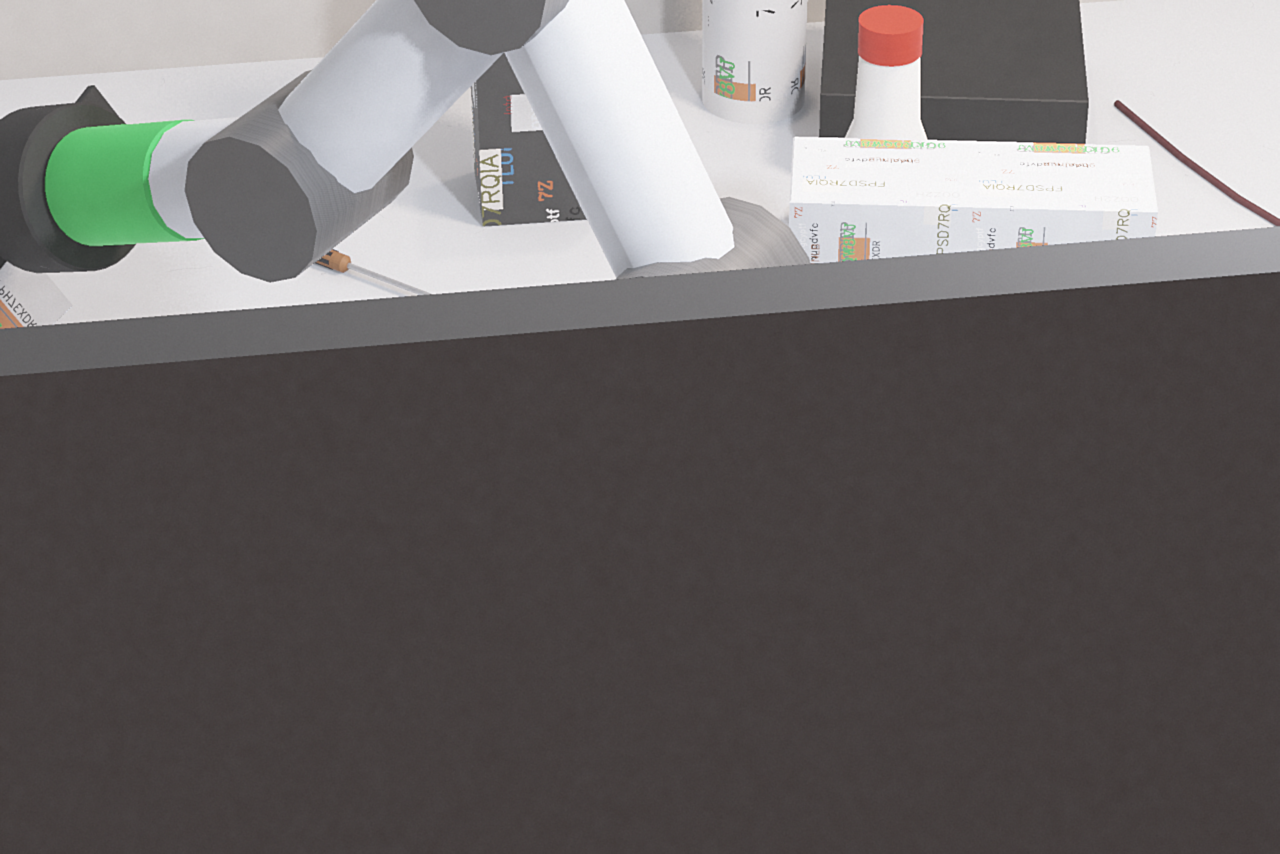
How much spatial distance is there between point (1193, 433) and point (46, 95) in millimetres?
1283

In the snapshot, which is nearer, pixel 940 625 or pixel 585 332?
pixel 585 332

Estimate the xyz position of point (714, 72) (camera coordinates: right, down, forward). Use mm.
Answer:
(45, -212, 1864)

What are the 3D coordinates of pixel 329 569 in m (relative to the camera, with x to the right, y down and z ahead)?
(-0.073, 0.033, 0.729)

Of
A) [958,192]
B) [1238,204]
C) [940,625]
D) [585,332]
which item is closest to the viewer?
[585,332]

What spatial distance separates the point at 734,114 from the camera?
6.134 ft

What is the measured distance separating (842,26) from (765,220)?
1.798 ft

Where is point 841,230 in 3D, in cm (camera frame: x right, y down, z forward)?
(8.8, -8.5, 135.7)

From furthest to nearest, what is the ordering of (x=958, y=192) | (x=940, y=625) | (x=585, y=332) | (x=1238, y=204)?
(x=1238, y=204), (x=958, y=192), (x=940, y=625), (x=585, y=332)

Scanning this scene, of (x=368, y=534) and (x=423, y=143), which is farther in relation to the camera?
(x=423, y=143)

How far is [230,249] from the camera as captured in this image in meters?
1.356

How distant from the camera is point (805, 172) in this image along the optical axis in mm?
1371

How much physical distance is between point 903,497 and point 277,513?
0.148 meters

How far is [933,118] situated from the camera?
1.777 m

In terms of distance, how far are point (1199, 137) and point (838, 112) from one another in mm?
231

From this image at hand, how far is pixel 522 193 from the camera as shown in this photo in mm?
1761

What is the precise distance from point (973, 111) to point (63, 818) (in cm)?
110.1

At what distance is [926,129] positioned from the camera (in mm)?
1781

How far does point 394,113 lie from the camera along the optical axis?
130.5cm

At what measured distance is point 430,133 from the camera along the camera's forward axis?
1.864 m

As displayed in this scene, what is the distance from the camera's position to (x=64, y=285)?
5.649 feet

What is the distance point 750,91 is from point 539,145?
0.562 ft

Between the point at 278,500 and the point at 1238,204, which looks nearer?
the point at 278,500
